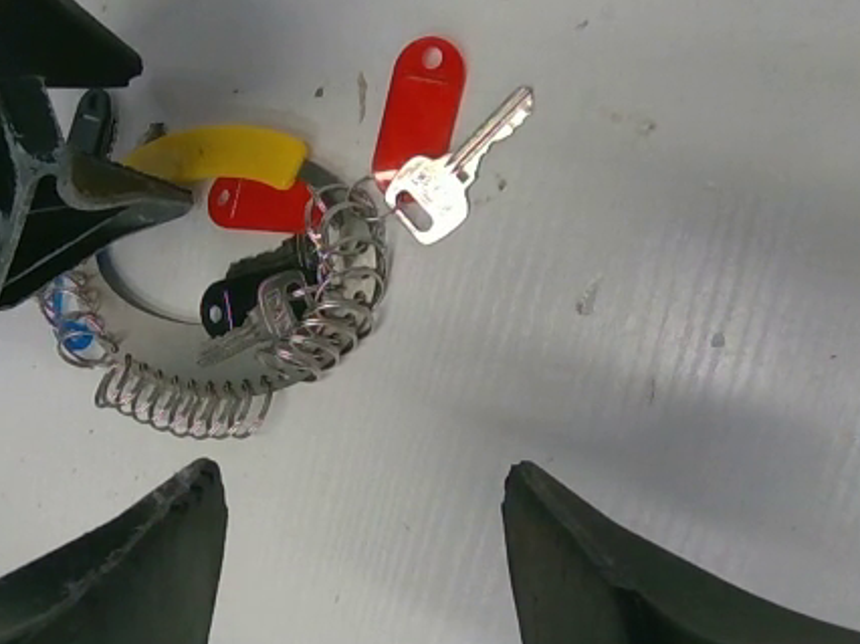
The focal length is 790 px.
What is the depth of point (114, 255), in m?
0.306
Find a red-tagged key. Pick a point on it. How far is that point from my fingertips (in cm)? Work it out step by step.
Where the fingertips would meet: at (364, 478), depth ≈ 14.9 cm
Red-tagged key: at (424, 95), depth ≈ 23.5 cm
Ahead = object depth - fingertip depth = 23.5 - 14.9 = 8.6 cm
Right of the fingertips ≈ 1.7 cm
Down from the fingertips ≈ -10.4 cm
Total distance = sqrt(ahead^2 + right^2 + down^2) = sqrt(8.6^2 + 1.7^2 + (-10.4)^2) = 13.6 cm
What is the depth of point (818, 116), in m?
0.188
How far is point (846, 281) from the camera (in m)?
0.187
